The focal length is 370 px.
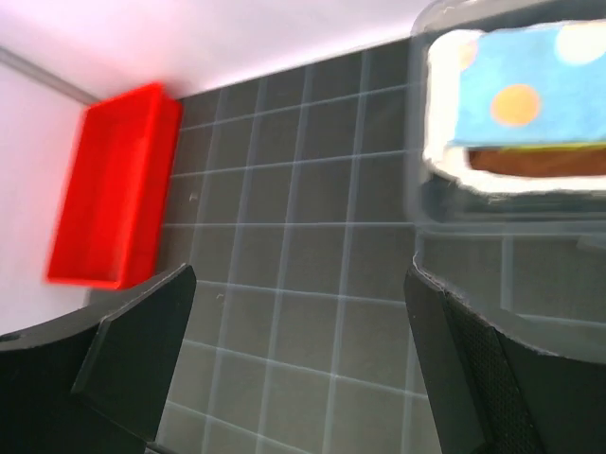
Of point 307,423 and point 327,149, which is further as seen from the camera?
point 327,149

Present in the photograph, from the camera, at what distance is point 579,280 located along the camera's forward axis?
0.396 m

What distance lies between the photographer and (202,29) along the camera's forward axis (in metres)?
0.652

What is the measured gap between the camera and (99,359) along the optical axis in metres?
0.081

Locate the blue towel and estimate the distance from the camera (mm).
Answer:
(530, 85), 389 mm

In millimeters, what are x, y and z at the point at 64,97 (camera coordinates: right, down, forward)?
(-573, -308, 878)

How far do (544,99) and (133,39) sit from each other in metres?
0.695

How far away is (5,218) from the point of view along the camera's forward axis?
775 mm

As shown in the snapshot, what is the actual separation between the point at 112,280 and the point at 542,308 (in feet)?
2.605

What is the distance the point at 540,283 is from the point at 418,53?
1.096ft

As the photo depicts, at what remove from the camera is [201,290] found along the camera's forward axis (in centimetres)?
67.5

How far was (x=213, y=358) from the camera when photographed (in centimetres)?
62.5

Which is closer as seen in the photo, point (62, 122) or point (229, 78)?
point (229, 78)

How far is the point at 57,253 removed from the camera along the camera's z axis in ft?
2.737

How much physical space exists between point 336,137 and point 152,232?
0.417 m

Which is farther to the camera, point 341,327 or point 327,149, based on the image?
point 327,149

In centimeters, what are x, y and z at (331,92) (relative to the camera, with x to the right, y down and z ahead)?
(4.6, -22.7, 62.6)

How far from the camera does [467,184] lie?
0.438 meters
